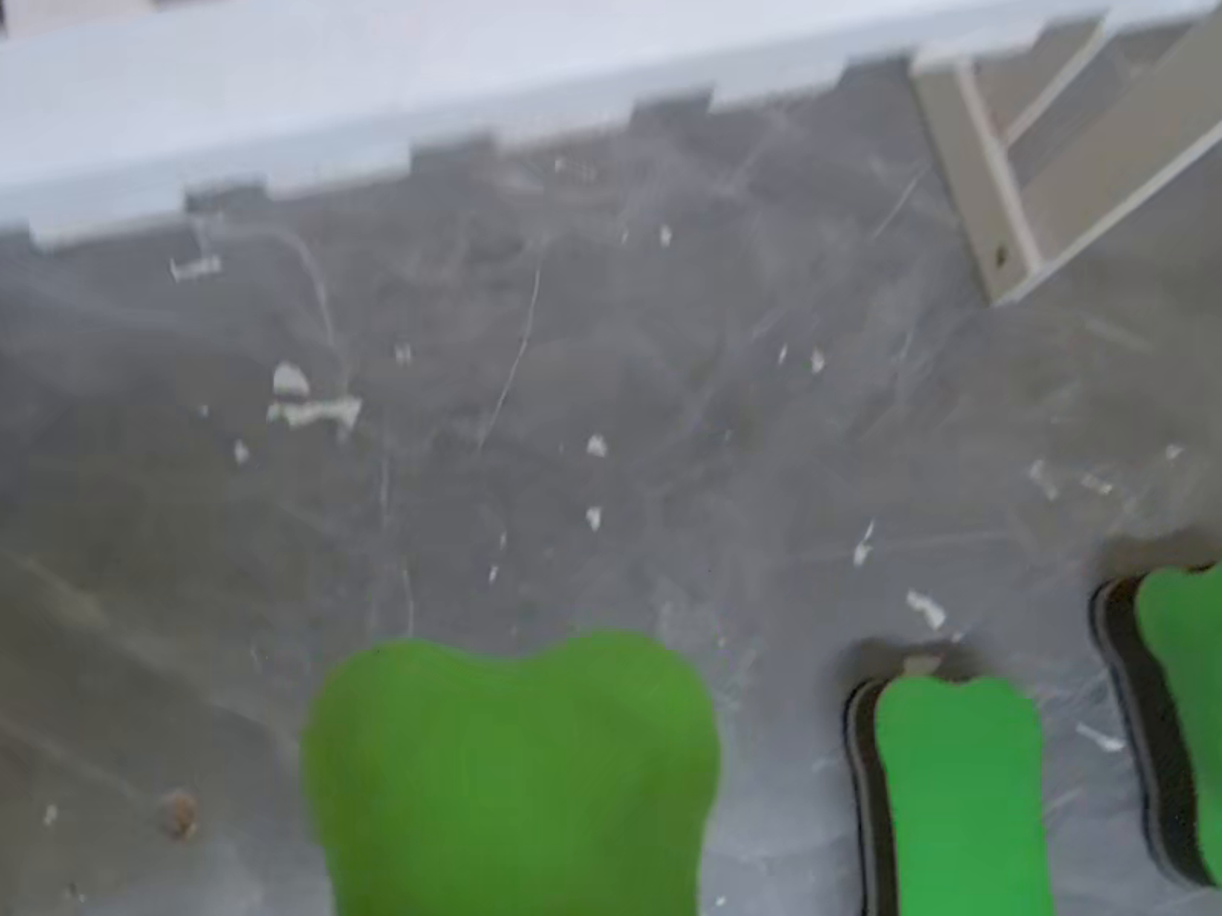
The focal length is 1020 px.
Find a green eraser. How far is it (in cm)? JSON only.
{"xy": [941, 742], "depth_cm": 23.6}
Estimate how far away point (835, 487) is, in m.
0.271
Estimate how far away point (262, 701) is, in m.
0.248
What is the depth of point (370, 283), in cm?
27.7
